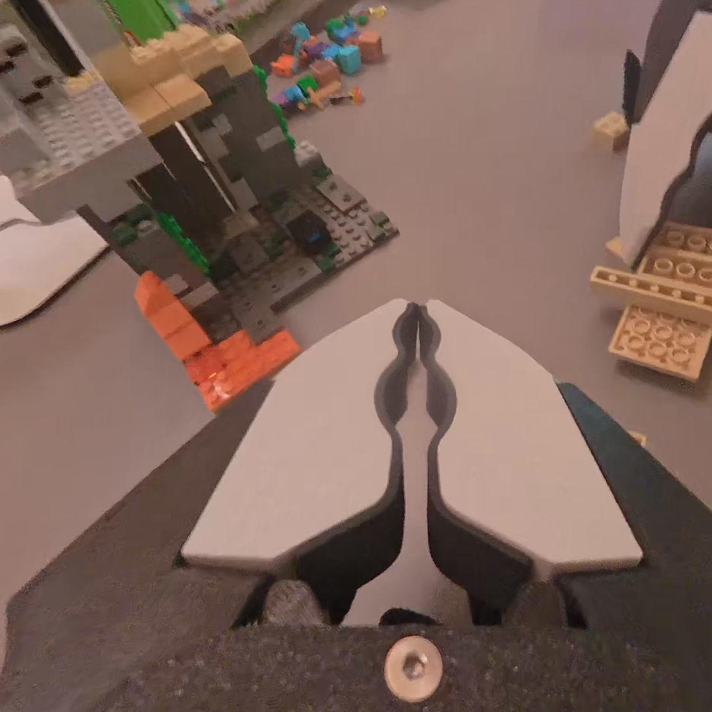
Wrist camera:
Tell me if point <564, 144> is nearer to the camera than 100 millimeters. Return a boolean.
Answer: False
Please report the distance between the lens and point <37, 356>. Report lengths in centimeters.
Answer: 28.7 centimeters
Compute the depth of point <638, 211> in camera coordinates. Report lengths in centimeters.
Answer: 17.3 centimeters
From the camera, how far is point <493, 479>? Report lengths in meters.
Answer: 0.073 meters
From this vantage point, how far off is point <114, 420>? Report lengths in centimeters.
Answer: 24.6 centimeters
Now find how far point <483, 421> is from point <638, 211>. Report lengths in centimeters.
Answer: 14.4 centimeters
